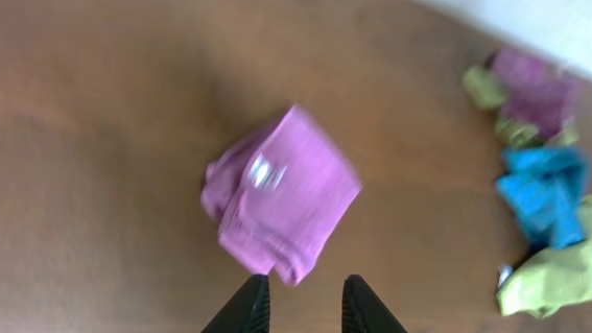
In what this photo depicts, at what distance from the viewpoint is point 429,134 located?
49.9 cm

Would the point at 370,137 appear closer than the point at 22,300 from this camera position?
No

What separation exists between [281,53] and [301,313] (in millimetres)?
305

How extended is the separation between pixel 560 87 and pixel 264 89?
475 millimetres

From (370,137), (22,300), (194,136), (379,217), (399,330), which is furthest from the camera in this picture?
(370,137)

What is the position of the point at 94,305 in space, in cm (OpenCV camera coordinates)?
(-16.0, 11.0, 26.9)

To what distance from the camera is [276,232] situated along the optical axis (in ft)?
1.024

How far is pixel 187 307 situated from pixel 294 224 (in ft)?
0.392

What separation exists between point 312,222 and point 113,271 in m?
0.181

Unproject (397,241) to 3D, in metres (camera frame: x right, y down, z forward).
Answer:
(0.124, 0.092, 0.413)

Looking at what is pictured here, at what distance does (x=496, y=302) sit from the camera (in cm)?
45.3

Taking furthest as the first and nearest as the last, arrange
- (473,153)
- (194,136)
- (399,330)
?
1. (473,153)
2. (194,136)
3. (399,330)

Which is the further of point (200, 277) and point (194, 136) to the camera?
point (194, 136)

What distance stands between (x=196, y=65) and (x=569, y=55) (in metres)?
0.836

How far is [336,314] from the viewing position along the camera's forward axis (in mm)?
351

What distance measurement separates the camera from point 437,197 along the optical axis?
0.466m

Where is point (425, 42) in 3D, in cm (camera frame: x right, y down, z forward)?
(21.8, -21.0, 56.8)

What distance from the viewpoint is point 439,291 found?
41.6 centimetres

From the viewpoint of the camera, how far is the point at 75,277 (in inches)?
10.63

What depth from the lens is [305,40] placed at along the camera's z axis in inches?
17.84

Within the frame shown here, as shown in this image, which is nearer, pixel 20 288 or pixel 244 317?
pixel 244 317

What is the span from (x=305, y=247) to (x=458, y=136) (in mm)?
343

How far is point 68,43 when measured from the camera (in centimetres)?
32.4
